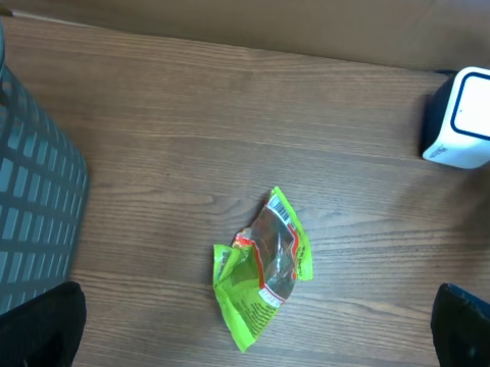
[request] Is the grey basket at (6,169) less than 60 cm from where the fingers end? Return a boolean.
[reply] True
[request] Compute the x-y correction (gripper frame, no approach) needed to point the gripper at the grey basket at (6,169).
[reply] 20.7 cm to the left, 3.7 cm down
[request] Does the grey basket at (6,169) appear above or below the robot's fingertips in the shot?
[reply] Above
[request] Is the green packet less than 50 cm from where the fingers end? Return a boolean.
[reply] True
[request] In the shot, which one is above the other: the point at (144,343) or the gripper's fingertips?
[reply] The gripper's fingertips
